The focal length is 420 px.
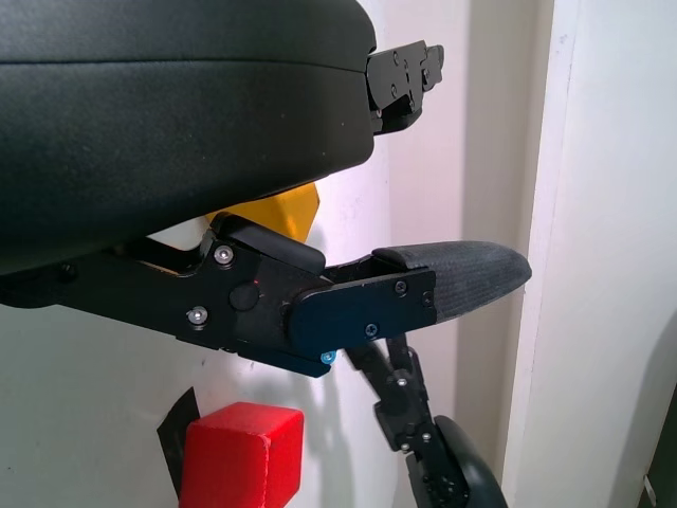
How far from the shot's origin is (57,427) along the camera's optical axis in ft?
0.456

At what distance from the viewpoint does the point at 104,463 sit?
156 millimetres

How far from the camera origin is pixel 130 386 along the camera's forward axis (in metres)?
0.167

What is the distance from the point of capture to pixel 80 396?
0.480 feet

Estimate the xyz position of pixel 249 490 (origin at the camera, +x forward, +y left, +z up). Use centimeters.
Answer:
(18.6, 4.0, -10.8)

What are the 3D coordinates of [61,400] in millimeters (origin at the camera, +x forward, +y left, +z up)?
(140, 94, -51)

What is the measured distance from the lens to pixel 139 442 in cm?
17.2

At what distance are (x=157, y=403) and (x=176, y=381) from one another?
1.3cm

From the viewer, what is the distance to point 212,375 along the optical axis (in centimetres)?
21.5

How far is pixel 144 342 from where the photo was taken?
173mm

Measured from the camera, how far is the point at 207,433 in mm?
191

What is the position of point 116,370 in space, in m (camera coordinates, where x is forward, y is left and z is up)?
(0.160, 0.086, -0.046)

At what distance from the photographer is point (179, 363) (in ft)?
0.630
